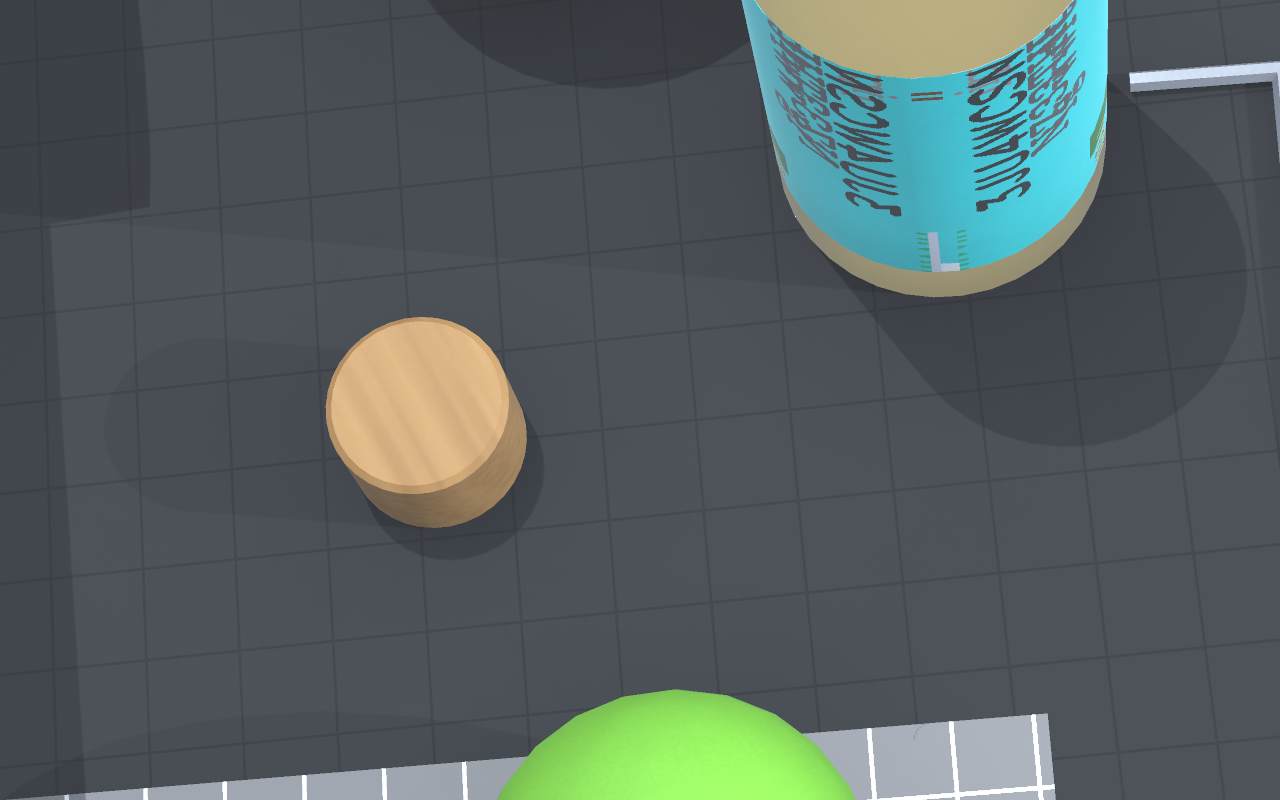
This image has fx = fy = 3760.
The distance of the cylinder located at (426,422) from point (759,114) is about 10 centimeters.
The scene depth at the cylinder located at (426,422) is 71 centimeters.
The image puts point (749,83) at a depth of 75 centimeters.
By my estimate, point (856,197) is 69 centimeters from the camera.
